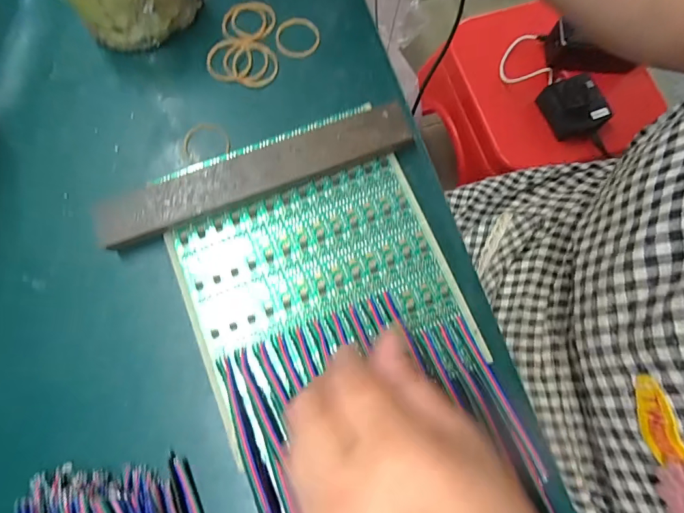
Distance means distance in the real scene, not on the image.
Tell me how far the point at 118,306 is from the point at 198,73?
0.178 m

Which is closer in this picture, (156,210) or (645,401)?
(645,401)

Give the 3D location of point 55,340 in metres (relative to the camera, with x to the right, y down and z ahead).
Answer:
(-0.181, 0.053, 0.254)

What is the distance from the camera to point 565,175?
373mm

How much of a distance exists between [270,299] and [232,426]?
7.9 cm

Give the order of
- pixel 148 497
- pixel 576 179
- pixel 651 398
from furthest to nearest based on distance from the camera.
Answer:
1. pixel 576 179
2. pixel 148 497
3. pixel 651 398

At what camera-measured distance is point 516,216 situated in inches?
13.45

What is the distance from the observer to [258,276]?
26.1cm

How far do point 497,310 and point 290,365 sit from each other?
161 millimetres

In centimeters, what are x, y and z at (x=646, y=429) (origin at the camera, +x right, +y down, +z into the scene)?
(13.7, 7.8, 18.0)

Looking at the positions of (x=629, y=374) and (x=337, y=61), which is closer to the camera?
(x=629, y=374)

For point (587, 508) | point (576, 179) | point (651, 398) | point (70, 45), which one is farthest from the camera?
point (576, 179)

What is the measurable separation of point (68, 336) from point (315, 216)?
0.573 ft

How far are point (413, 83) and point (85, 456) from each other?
2.198 ft

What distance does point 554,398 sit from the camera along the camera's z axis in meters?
0.262

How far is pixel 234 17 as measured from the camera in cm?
30.4

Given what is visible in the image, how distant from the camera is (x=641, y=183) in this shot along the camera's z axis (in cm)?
20.7

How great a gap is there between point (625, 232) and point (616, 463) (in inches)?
4.64

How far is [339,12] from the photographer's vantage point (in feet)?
1.012

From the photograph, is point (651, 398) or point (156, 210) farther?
point (156, 210)

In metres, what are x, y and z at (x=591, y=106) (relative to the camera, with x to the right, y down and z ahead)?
(0.347, -0.208, 0.557)

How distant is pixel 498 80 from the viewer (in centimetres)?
61.9

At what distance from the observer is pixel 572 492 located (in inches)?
10.13
